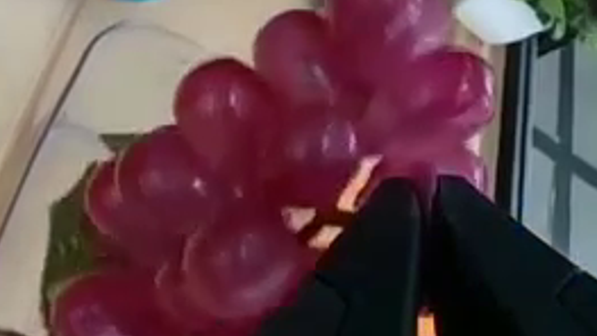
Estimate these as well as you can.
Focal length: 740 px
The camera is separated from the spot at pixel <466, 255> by 0.080 m.
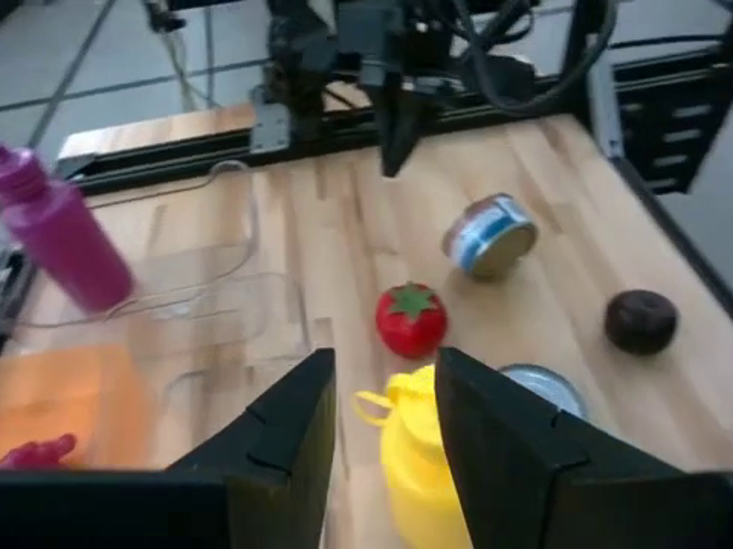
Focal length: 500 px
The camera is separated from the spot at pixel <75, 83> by 2.923 m.
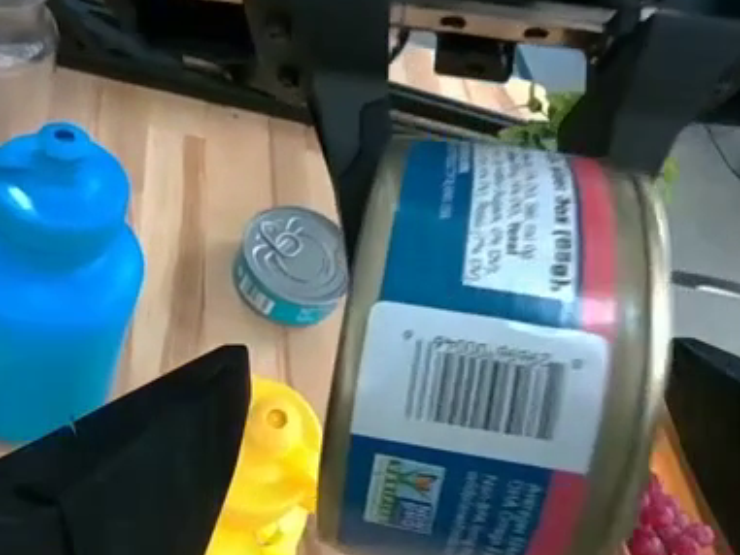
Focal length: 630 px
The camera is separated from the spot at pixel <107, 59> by 0.503 m.
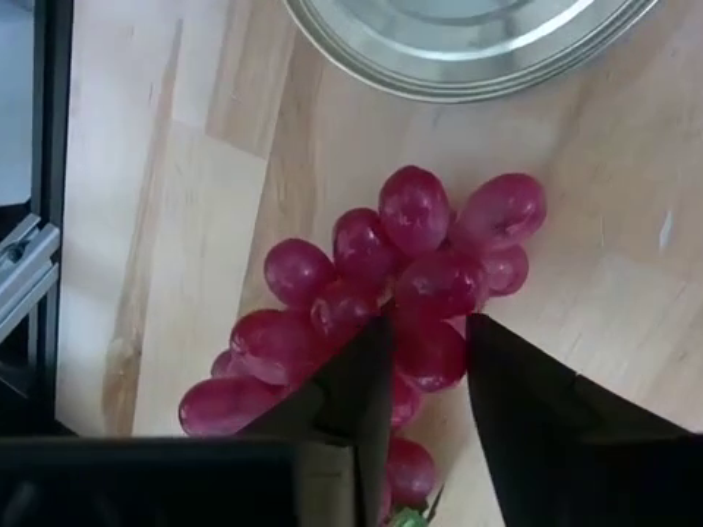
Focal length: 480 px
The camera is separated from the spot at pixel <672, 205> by 0.109 m.
